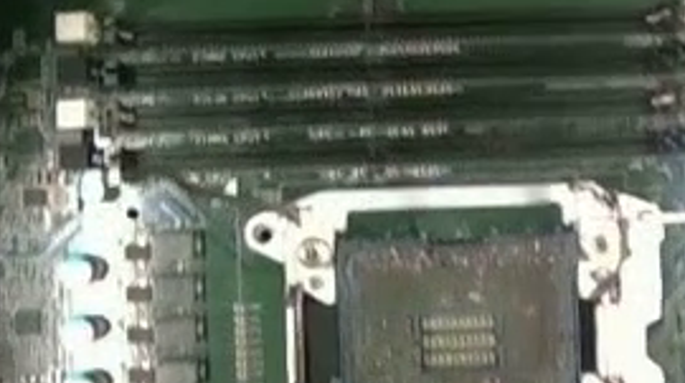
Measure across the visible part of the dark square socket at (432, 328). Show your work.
True size ~ 5.8 cm
Edge pixels: (342, 331), (580, 325)
Size in pixels = sqrt((580 - 342)**2 + (331 - 325)**2) = 238 px
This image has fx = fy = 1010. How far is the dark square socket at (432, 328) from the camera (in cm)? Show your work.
Distance from the camera = focal length * true size / size in pixels = 1010 * 5.8 / 238 = 24.6 cm
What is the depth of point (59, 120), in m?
0.233
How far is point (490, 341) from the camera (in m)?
0.245
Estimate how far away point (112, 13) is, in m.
0.249
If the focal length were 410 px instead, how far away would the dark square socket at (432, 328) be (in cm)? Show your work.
Distance from the camera = focal length * true size / size in pixels = 410 * 5.8 / 238 = 10.0 cm
